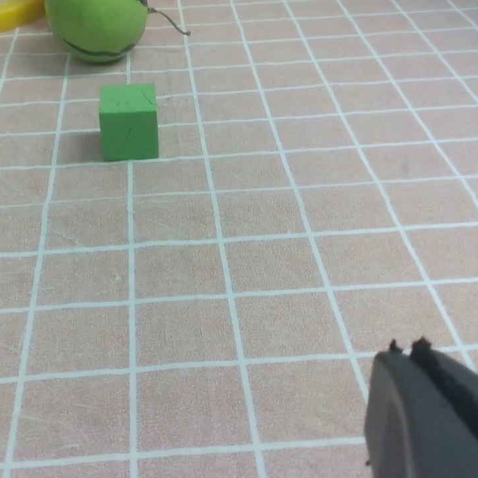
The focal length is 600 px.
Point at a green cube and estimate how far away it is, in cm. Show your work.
Pixel: (126, 100)
Edge pixels: (126, 84), (130, 159)
Span in the image = √((130 − 126)² + (159 − 84)²) = 75 px
Actual span ≈ 4.7 cm
Distance from the camera = focal length × actual span / span in the image = 600 × 4.7 / 75 = 37.6 cm
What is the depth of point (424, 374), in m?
0.098
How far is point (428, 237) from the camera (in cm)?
32.5
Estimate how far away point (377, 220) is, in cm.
33.7
